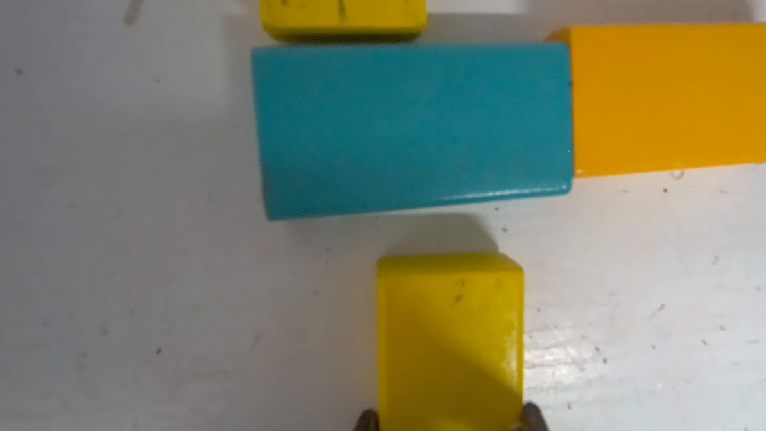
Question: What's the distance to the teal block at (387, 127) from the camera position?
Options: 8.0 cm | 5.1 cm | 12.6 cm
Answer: 8.0 cm

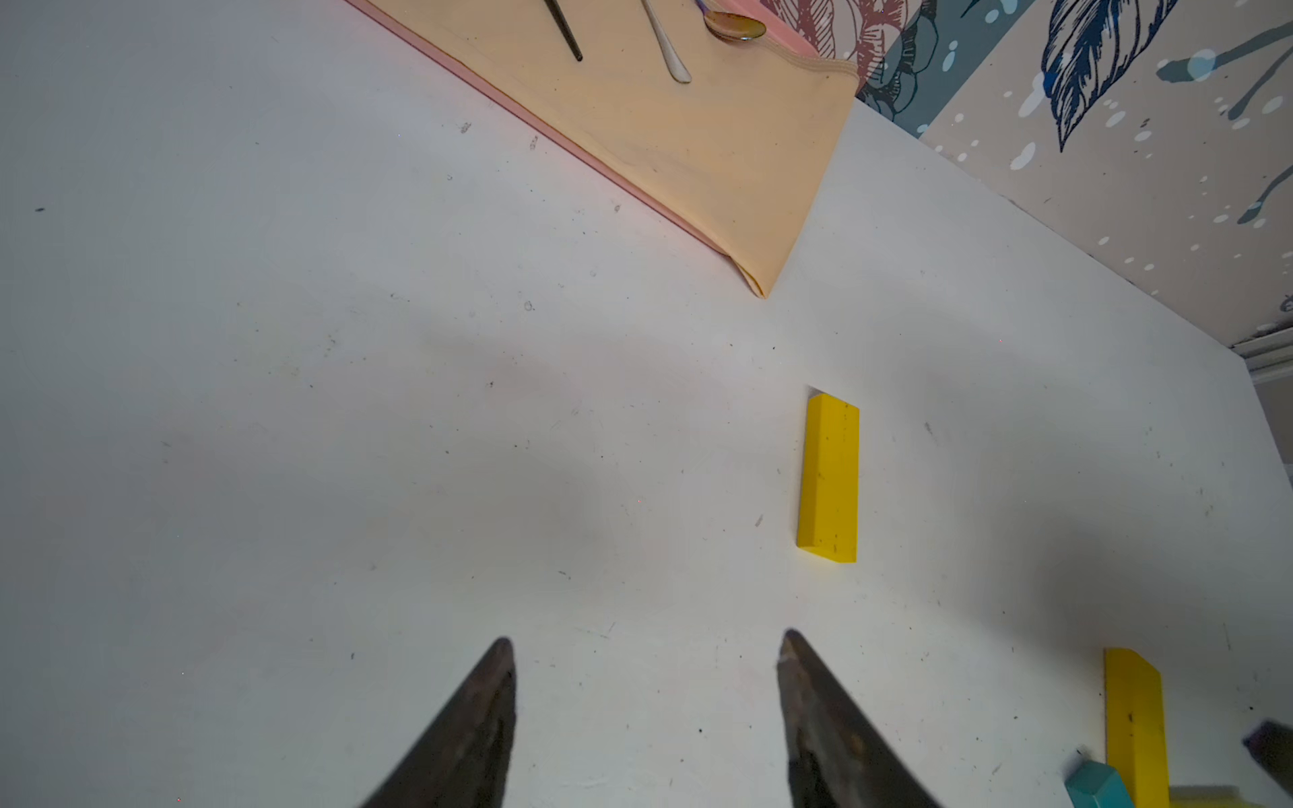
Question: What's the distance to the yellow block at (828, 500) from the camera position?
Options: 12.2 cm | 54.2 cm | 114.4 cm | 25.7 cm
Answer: 25.7 cm

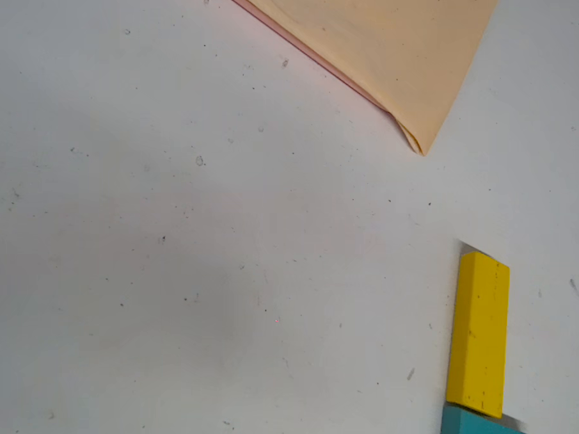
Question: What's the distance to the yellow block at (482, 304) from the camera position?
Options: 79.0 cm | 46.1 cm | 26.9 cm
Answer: 26.9 cm

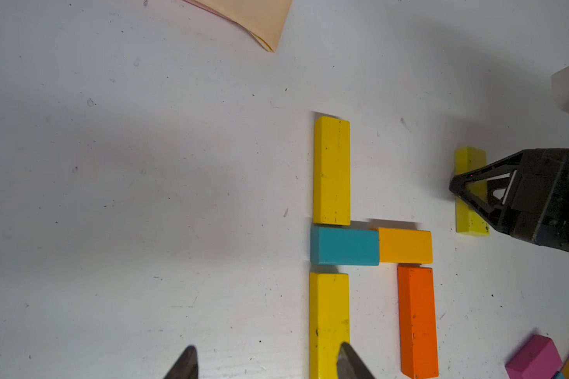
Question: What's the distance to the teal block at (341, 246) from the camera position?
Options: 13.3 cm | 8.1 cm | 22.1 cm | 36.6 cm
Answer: 22.1 cm

